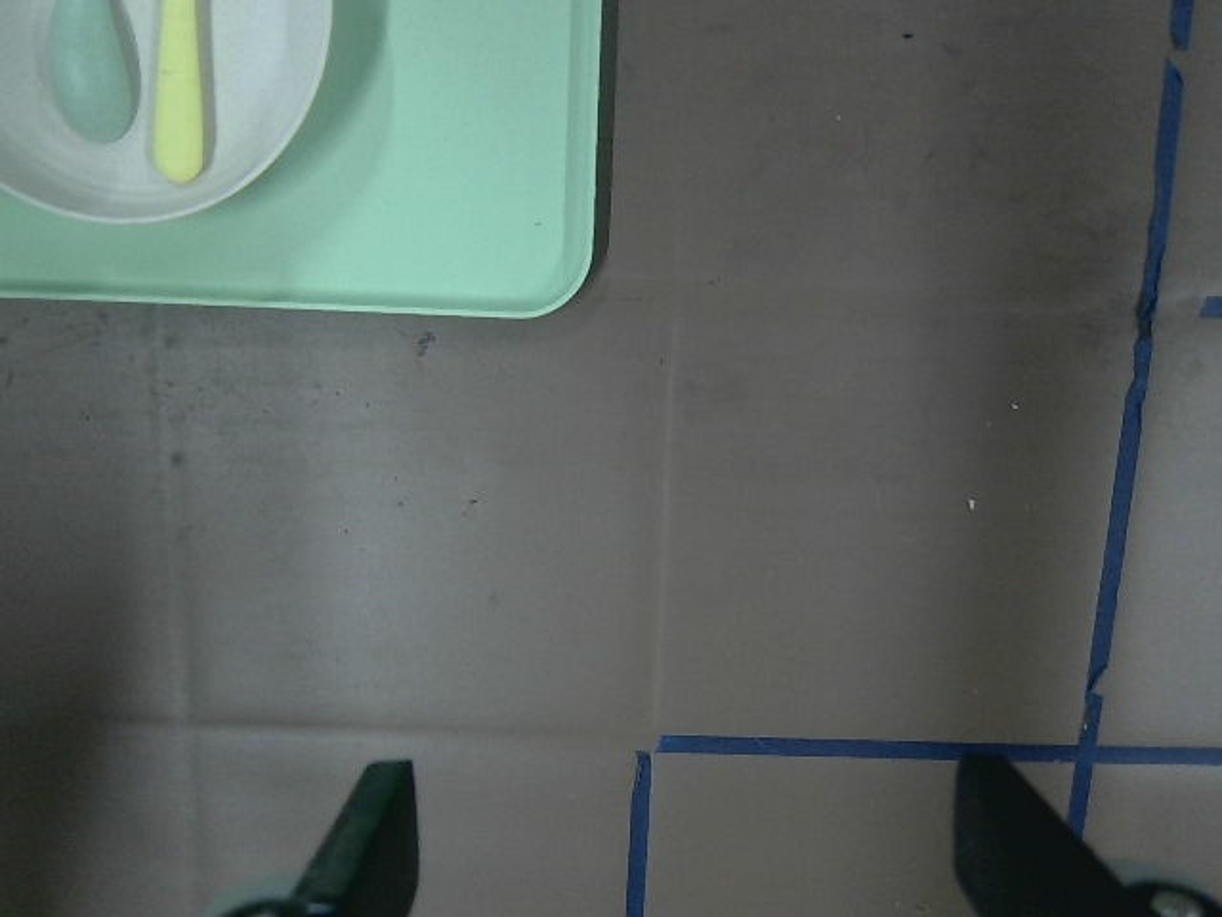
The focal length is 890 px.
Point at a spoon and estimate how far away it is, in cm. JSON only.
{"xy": [96, 77], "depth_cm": 40.8}
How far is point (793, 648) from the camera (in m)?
0.467
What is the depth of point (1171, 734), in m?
0.477
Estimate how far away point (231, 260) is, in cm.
42.6
